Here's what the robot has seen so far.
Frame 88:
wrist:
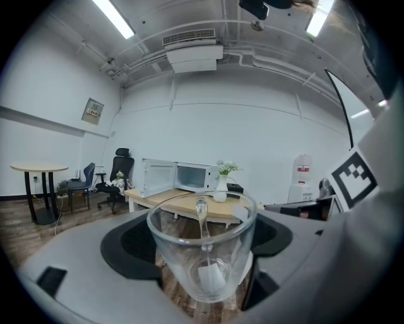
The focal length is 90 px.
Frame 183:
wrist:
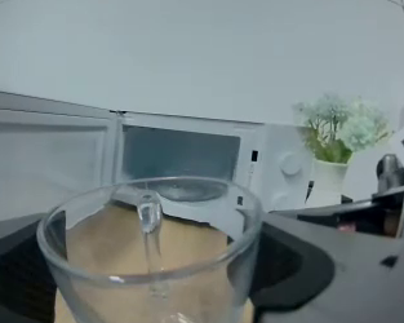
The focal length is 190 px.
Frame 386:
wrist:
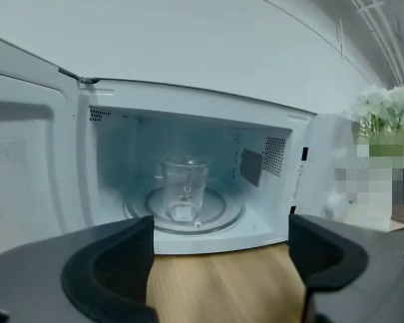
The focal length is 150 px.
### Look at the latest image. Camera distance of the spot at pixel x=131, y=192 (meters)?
about 0.34 metres

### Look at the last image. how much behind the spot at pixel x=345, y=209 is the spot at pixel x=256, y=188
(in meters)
about 0.11 metres

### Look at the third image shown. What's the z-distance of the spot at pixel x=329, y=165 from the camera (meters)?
about 0.18 metres

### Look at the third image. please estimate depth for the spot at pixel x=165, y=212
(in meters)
about 0.28 metres

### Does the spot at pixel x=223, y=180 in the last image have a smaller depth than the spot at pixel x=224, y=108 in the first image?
yes

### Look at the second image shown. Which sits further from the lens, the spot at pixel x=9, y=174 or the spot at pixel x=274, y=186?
the spot at pixel x=274, y=186

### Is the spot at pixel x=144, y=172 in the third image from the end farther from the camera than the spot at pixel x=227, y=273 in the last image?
yes

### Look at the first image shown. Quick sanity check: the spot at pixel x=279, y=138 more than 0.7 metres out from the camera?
yes

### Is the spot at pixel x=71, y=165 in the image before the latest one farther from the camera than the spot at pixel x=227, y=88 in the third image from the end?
no

